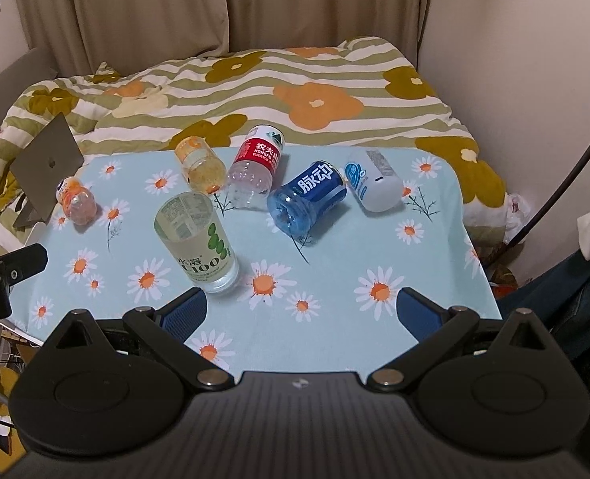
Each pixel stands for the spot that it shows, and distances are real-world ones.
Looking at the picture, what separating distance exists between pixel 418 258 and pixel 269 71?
916 millimetres

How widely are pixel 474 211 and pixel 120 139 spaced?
3.491ft

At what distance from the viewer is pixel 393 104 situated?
0.856m

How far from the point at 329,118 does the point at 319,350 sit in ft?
2.395

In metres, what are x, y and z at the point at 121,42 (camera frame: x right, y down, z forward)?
(-0.972, -1.065, 1.160)

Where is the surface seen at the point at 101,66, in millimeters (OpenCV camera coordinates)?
(-1169, -1007, 1267)

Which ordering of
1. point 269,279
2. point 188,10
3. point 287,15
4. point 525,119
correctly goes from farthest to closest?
point 287,15
point 188,10
point 525,119
point 269,279

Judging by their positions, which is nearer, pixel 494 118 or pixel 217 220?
pixel 217 220

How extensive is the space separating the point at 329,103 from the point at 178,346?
942 millimetres

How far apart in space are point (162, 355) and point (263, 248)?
0.999 feet

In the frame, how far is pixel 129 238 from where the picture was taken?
1.264 feet

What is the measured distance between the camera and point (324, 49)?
1.203 metres

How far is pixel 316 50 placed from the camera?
1191 mm

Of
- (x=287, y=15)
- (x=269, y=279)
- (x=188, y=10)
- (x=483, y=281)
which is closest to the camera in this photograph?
(x=483, y=281)

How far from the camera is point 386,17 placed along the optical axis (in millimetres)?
1148

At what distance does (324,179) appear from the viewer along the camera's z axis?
351mm

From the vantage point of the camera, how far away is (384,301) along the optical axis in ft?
1.051

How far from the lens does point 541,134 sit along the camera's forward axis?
1.854ft

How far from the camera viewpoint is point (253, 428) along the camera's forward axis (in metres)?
0.044

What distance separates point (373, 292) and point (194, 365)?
0.947 feet

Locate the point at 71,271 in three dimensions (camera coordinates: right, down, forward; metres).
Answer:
(-0.336, 0.055, 0.353)

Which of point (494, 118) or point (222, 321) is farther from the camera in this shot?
point (494, 118)

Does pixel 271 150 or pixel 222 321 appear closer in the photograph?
pixel 222 321
